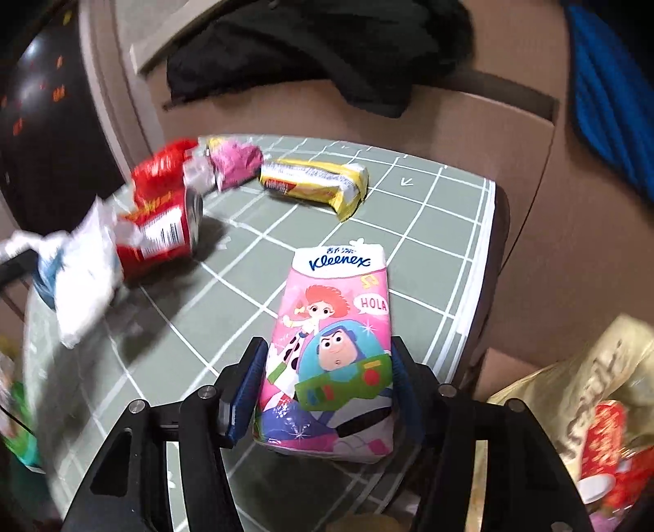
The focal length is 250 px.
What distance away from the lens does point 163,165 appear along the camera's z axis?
21.8cm

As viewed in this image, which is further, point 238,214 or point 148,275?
point 238,214

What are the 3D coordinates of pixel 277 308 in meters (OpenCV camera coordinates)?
(-0.029, 0.018, 0.148)

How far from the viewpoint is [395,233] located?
179 mm

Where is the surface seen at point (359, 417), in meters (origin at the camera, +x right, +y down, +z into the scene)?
(0.012, 0.051, 0.081)

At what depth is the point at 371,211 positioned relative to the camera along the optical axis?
19.8 cm

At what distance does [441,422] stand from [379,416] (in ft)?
0.087

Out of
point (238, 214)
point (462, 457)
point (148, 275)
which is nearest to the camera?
point (462, 457)

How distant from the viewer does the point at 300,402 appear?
0.085 m

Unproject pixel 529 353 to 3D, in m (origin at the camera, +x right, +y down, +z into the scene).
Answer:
(0.369, 0.137, 0.331)

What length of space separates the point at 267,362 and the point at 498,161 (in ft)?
0.940

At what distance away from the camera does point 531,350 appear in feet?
1.060

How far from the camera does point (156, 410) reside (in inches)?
2.51

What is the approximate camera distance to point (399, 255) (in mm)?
164

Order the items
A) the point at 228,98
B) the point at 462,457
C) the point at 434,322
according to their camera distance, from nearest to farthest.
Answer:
the point at 462,457 → the point at 434,322 → the point at 228,98

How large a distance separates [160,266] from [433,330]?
215 mm

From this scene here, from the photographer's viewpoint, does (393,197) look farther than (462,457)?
Yes

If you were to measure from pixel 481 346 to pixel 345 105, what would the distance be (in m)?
0.465

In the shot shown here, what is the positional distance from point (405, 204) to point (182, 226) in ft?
0.581

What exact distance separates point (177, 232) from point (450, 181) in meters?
0.244

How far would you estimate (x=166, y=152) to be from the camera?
0.231 metres

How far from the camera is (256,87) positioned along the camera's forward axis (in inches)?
12.32
